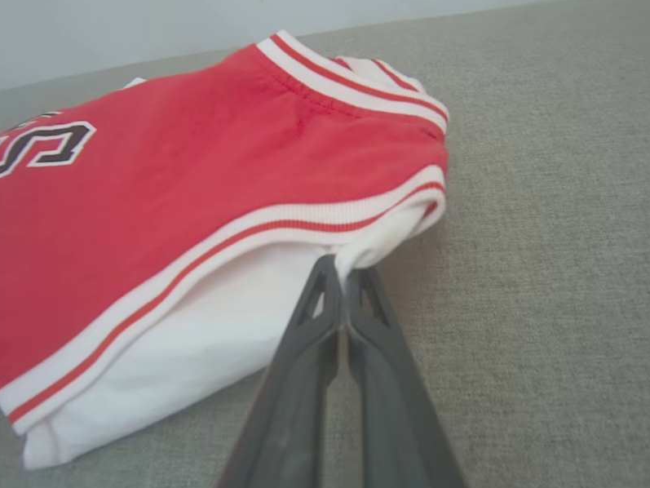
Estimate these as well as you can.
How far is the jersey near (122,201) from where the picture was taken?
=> 168mm
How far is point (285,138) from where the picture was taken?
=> 169mm
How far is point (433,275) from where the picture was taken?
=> 154mm
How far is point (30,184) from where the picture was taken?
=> 184mm
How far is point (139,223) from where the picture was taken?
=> 162mm
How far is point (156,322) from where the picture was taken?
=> 133mm
